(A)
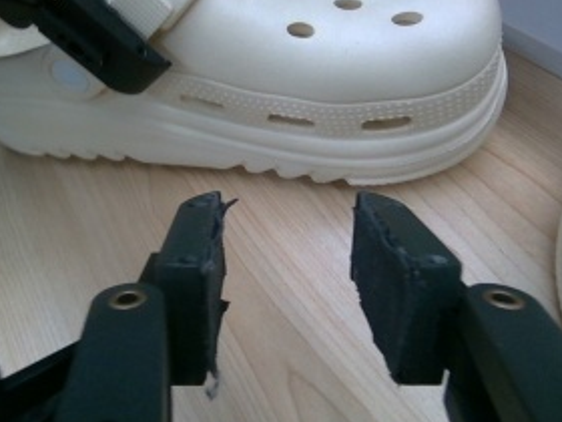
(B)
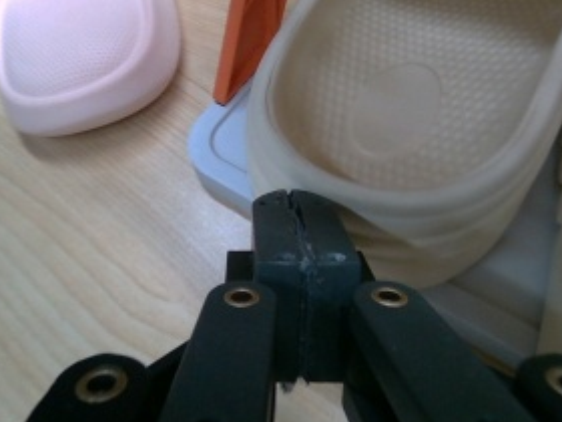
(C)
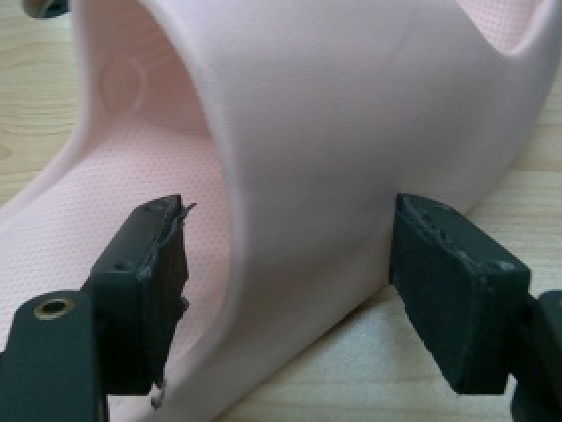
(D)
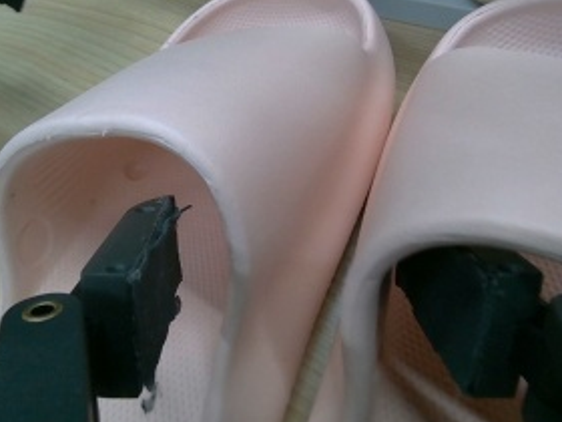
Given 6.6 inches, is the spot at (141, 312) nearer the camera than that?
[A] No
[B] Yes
B

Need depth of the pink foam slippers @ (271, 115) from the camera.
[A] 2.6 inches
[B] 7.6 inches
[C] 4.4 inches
C

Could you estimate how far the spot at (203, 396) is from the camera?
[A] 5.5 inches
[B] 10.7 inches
A

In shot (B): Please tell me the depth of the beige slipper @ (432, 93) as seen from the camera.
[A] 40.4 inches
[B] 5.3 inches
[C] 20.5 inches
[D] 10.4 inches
B

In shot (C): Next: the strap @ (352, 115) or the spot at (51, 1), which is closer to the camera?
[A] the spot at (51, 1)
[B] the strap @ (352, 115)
B

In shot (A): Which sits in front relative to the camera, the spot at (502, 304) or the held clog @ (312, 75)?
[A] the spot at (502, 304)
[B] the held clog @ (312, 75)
A

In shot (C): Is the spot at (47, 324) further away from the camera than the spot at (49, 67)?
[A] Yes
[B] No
B

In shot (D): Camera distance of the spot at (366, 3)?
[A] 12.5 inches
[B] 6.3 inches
B

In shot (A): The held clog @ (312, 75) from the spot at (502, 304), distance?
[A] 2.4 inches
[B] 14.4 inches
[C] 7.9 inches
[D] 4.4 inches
D

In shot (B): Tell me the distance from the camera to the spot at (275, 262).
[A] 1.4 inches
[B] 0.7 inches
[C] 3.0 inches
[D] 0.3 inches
C

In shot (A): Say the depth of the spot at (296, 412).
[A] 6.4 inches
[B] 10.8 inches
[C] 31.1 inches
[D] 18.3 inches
A

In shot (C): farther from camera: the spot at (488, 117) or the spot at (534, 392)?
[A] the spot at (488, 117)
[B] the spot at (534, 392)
A

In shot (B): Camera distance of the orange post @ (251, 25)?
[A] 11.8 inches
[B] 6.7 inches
B

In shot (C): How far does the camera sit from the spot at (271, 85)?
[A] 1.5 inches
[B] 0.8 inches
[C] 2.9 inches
C

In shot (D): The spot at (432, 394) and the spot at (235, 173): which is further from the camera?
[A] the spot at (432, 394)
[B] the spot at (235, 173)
A

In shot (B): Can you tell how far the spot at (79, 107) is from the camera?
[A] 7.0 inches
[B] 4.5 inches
A

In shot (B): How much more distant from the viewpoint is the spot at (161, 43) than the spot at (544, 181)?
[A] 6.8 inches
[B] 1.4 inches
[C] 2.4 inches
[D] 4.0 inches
B

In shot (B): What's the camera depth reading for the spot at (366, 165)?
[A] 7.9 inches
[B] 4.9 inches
B

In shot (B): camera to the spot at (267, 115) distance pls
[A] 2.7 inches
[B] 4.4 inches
B

